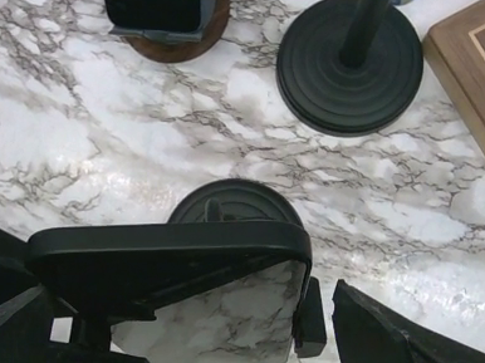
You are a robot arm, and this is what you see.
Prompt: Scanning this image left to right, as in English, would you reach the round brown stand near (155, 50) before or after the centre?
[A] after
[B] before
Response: [B]

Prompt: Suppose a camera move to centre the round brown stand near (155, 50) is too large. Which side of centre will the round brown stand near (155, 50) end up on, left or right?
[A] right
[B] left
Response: [A]

